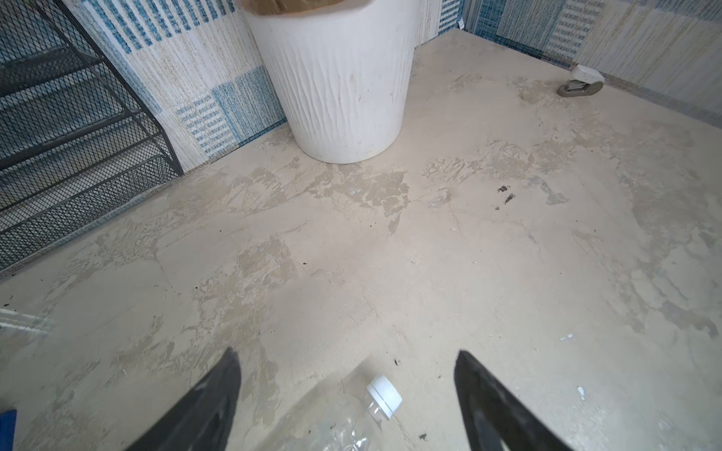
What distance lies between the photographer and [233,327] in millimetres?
328

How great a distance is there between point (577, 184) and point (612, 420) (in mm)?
288

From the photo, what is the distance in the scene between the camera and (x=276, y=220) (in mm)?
410

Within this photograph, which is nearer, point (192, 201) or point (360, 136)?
point (360, 136)

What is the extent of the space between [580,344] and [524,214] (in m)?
0.164

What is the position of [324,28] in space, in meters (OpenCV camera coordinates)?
(-0.024, -0.195, 0.277)

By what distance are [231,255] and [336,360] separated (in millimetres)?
214

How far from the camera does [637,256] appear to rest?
1.052 feet

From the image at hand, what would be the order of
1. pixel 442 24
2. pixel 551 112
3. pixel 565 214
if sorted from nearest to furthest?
pixel 565 214 → pixel 551 112 → pixel 442 24

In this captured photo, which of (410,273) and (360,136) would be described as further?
(360,136)

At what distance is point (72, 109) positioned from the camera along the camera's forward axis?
1.190ft

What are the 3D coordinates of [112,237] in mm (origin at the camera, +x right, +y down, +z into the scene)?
(-398, 32, 429)

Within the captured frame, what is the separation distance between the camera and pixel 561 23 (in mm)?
556

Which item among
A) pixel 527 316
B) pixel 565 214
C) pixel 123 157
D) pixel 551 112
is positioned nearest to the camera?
pixel 527 316

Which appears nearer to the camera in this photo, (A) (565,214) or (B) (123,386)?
(B) (123,386)

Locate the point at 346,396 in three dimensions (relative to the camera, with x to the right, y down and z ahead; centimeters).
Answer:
(-0.1, 18.3, 27.6)

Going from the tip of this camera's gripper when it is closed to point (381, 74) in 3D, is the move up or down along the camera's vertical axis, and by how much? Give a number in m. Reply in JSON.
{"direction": "up", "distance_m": 0.230}

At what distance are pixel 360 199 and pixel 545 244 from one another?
0.266m

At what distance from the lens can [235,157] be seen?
0.501 meters

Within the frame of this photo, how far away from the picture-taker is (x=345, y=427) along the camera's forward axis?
0.859 feet

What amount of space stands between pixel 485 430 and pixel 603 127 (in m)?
0.583

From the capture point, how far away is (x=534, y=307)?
0.302 metres

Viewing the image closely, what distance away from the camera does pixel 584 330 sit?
0.933 feet

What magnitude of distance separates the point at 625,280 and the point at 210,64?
66.6 cm

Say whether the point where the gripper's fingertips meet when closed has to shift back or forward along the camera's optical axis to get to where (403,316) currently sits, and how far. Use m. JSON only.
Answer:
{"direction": "forward", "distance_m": 0.218}

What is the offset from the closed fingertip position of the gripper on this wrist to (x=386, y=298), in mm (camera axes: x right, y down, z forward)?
(52, 47, 232)

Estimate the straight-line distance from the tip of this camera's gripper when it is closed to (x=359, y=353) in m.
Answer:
0.225
